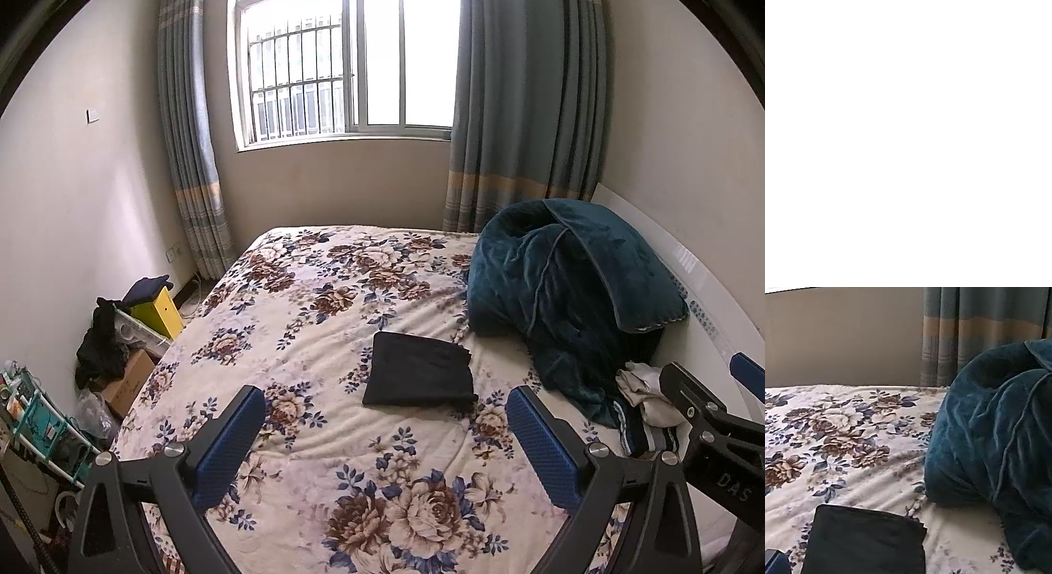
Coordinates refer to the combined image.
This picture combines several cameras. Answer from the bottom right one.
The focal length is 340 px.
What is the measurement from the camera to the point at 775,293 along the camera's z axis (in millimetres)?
1630

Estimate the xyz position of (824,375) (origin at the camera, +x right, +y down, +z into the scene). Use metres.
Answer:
(-0.491, -0.320, 1.889)

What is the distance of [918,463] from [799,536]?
48.5 cm

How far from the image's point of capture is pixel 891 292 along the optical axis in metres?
1.63

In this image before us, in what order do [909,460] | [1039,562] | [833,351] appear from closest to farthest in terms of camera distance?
[1039,562]
[909,460]
[833,351]

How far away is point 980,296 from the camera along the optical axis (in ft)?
5.02

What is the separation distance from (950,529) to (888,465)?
0.33 meters

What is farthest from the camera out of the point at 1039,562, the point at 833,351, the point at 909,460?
the point at 833,351

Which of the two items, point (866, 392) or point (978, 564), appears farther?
point (866, 392)

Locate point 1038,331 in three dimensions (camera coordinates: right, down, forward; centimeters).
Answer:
(65.6, -51.9, 158.4)

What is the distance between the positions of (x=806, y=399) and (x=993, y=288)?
104.7 cm

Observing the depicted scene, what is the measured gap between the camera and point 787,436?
52.02 inches

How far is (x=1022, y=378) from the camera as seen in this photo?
1097mm

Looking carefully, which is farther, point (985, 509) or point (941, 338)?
point (941, 338)

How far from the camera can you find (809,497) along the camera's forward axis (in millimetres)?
1060

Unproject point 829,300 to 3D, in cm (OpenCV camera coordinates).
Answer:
(-42.7, -69.4, 165.9)

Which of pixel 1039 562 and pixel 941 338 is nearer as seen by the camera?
pixel 1039 562

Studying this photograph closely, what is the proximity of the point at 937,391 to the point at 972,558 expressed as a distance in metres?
0.85

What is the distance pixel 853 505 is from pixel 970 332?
1.06 metres

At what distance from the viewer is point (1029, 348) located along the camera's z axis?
3.898 ft

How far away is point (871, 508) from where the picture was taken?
1028 mm

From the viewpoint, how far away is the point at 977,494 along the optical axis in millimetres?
1008

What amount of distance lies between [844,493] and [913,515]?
0.24m
